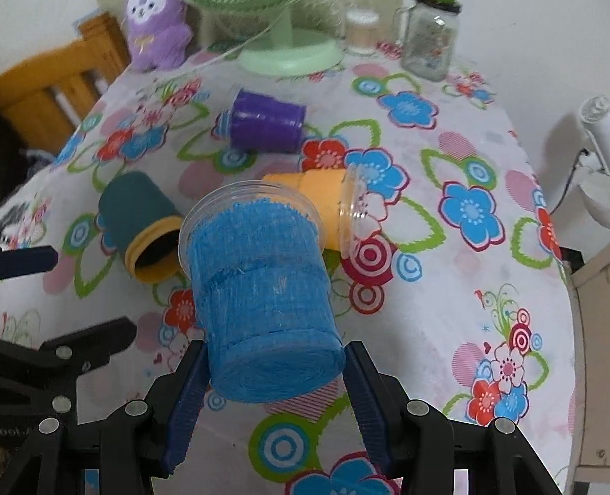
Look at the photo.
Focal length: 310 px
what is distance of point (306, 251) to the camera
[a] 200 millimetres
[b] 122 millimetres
[b]
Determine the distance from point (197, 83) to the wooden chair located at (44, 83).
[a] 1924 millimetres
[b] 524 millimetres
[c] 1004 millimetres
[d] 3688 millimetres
[b]
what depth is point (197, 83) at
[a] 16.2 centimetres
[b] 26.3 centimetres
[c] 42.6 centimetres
[c]
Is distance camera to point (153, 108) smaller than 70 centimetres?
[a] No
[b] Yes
[b]
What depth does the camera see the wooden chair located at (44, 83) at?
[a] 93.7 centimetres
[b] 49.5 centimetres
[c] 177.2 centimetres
[b]
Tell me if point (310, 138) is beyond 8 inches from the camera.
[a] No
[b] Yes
[b]
